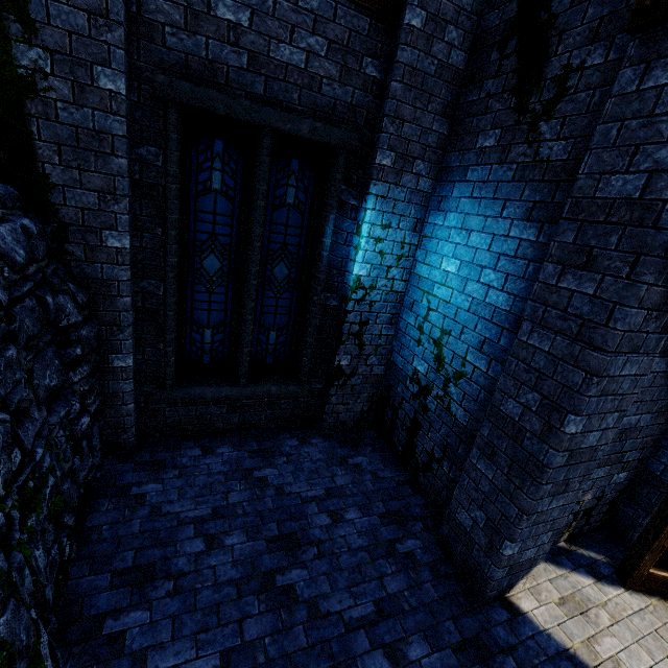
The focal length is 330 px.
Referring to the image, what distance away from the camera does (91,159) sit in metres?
3.34

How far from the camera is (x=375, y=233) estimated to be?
4.76 metres

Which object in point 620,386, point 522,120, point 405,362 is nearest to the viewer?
point 620,386

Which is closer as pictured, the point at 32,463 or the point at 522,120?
the point at 32,463

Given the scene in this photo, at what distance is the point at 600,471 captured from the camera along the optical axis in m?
4.14

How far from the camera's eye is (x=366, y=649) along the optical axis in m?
3.06

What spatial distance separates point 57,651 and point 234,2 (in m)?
6.07

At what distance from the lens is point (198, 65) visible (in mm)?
3582

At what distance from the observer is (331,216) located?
4609mm

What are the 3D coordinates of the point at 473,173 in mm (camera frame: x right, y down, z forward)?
(1784, -2052, 4277)

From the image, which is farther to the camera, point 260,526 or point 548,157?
point 260,526

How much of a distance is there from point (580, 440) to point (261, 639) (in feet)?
11.0

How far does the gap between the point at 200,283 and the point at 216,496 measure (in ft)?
9.45

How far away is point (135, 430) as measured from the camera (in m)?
4.72

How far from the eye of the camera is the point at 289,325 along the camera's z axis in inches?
218

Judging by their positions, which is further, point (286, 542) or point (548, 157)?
point (286, 542)

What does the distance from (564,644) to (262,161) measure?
620 centimetres

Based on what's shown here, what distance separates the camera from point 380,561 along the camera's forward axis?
153 inches

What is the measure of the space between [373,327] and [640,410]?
11.3 feet

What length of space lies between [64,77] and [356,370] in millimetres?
4820

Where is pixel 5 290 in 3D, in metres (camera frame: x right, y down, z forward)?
(-2.53, -0.33, 2.57)

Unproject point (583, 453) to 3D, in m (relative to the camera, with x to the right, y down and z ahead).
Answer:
(2.32, 1.11, 3.11)

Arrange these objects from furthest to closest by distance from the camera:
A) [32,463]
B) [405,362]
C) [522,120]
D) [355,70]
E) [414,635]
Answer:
[405,362] > [355,70] > [522,120] > [414,635] > [32,463]
